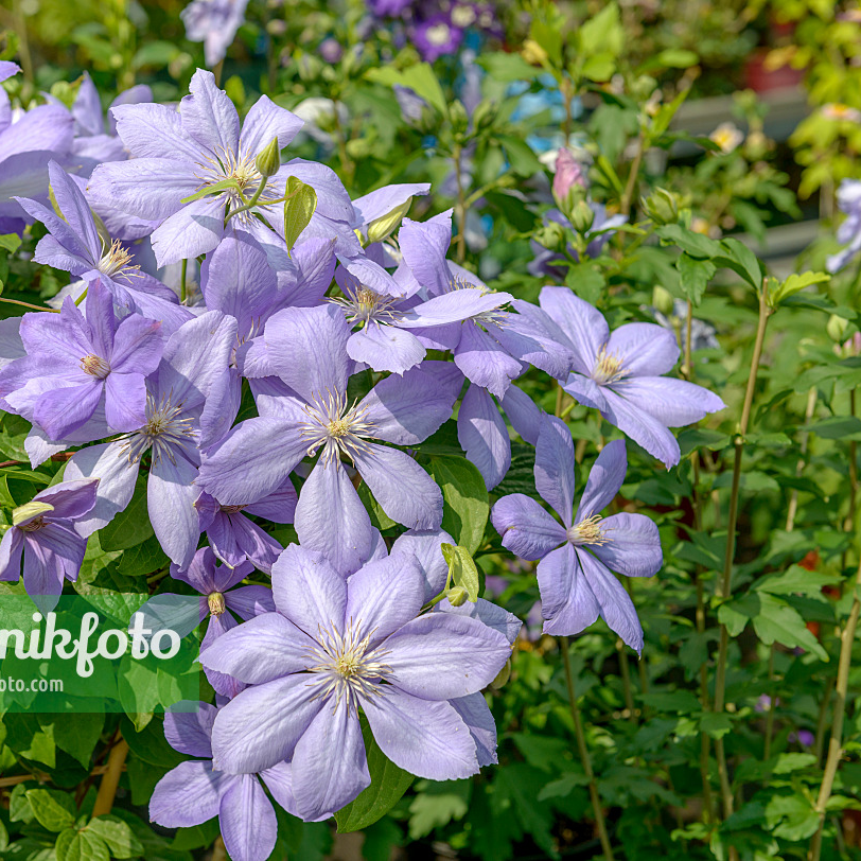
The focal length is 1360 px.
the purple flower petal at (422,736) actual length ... 73 millimetres.
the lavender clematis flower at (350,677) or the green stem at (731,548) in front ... The lavender clematis flower.
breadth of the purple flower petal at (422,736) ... 42 millimetres.
